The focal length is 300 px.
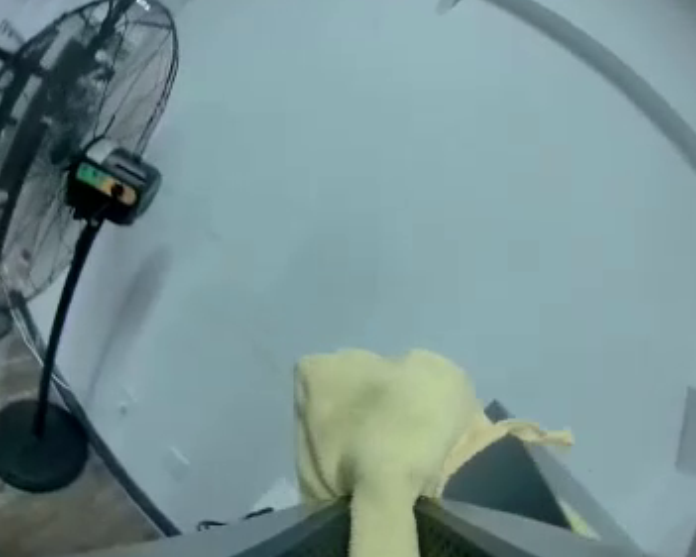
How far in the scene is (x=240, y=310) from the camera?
80.5cm

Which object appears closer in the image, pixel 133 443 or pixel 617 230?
pixel 617 230

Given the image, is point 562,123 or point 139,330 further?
point 139,330

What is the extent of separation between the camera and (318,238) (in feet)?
2.530

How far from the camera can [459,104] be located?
0.726m

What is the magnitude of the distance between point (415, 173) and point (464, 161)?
0.405 ft

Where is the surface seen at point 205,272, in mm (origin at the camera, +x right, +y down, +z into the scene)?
(-408, -29, 848)

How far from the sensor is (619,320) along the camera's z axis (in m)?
0.561

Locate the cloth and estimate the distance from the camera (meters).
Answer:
(369,437), 0.105 meters

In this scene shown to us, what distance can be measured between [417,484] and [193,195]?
0.998 metres

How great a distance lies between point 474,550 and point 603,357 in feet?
2.551

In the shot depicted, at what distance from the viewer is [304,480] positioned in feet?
0.388

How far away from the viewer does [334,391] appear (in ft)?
0.424

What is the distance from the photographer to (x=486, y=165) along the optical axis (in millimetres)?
690

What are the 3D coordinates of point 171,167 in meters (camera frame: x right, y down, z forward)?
(-0.565, -0.377, 0.933)

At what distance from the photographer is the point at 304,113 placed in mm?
829

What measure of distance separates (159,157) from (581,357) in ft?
4.530

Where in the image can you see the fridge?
(518, 470)

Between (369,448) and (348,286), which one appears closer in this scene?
(369,448)
